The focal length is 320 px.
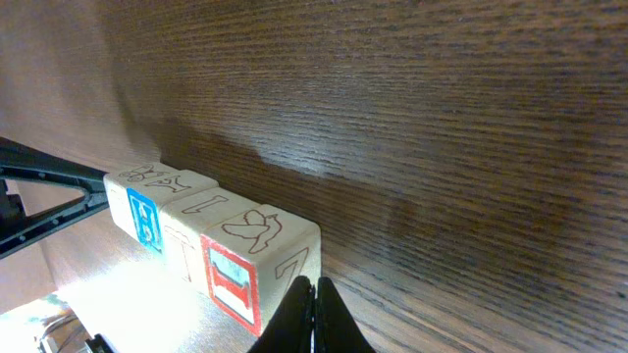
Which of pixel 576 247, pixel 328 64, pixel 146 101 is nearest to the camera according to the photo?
pixel 576 247

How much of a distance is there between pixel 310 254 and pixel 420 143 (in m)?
0.055

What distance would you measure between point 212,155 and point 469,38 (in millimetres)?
115

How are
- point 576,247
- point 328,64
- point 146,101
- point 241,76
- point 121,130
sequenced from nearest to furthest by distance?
point 576,247
point 328,64
point 241,76
point 146,101
point 121,130

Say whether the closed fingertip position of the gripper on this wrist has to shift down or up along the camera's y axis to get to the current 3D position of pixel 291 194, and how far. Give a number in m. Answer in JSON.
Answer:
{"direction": "up", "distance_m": 0.028}

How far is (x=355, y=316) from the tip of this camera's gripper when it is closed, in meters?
0.031

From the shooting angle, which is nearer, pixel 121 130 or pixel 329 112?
pixel 329 112

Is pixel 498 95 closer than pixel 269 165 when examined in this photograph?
Yes

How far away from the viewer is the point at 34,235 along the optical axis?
0.162 meters

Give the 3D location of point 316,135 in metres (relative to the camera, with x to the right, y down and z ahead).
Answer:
(0.002, -0.013, 0.105)

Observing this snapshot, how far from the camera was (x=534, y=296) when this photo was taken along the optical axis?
0.246ft

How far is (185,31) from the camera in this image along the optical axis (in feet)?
0.447

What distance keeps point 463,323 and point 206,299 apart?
15.8 centimetres

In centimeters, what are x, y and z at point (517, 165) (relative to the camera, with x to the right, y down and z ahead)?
(4.6, -0.2, 7.0)

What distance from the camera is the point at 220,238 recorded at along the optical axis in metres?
0.109

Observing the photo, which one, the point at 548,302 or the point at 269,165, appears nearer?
the point at 548,302

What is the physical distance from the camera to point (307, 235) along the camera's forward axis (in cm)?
11.0

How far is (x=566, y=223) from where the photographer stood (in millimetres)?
67

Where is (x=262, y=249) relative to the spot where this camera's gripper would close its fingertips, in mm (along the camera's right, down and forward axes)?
(-15, -11, 7)

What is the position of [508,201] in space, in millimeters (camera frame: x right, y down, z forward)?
(46, 6, 73)

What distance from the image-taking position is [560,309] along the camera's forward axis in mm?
72

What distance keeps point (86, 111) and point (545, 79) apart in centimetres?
29.4

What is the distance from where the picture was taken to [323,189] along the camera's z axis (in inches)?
4.31

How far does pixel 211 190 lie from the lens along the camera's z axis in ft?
0.479

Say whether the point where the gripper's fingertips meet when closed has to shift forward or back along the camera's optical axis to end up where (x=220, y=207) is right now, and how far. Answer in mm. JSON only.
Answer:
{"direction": "forward", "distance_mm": 35}

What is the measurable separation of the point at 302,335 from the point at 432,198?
48mm

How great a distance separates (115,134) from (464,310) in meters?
0.236
